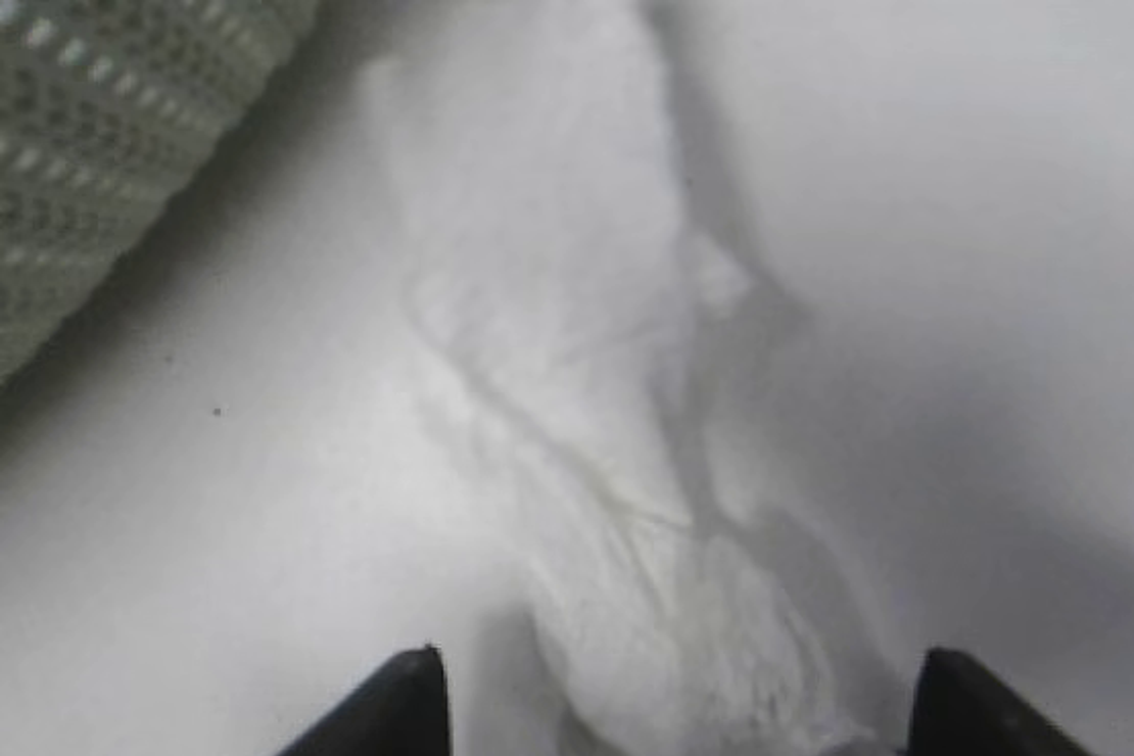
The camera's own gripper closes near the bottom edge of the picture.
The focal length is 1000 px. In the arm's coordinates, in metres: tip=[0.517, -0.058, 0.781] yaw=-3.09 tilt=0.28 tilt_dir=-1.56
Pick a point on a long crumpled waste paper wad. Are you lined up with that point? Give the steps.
Long crumpled waste paper wad: pixel (656, 591)
Going straight down, the gripper lands at: (676, 701)
Error right in the image ≈ -0.003 m
Error up in the image ≈ 0.014 m
Image right, in the arm's axes = (cos(yaw), sin(yaw)) = (cos(-3.09), sin(-3.09)) = (-0.999, -0.052)
Image up, in the arm's axes = (-sin(yaw), cos(yaw)) = (0.052, -0.999)
Move = error right × image right + error up × image up = -0.003 × (-0.999, -0.052) + 0.014 × (0.052, -0.999) = (0.004, -0.014) m
New position = tip + move = (0.517, -0.058) + (0.004, -0.014) = (0.521, -0.072) m
Distance to move = √(0.004² + (-0.014)²) = 0.015 m
Lined up (within 0.02 m)? 0.015 < 0.02, so yes
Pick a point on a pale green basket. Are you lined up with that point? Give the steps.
Pale green basket: pixel (103, 142)
Going straight down, the gripper lands at: (676, 701)
Error right in the image ≈ -0.061 m
Error up in the image ≈ 0.066 m
Image right, in the arm's axes = (cos(yaw), sin(yaw)) = (cos(-3.09), sin(-3.09)) = (-0.999, -0.052)
Image up, in the arm's axes = (-sin(yaw), cos(yaw)) = (0.052, -0.999)
Move = error right × image right + error up × image up = -0.061 × (-0.999, -0.052) + 0.066 × (0.052, -0.999) = (0.064, -0.063) m
New position = tip + move = (0.517, -0.058) + (0.064, -0.063) = (0.581, -0.121) m
Distance to move = √(0.064² + (-0.063)²) = 0.090 m
Lined up (within 0.02 m)? 0.090 ≥ 0.02, so no
